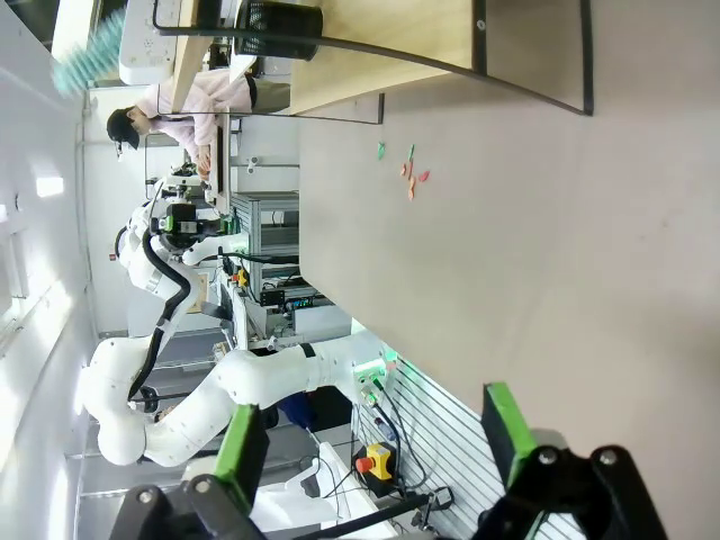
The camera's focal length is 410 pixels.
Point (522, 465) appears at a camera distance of four inches.
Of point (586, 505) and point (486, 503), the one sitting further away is point (486, 503).
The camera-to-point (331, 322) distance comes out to ninety inches.
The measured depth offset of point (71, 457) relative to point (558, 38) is one hundred ten inches.
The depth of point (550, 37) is fifteen inches.
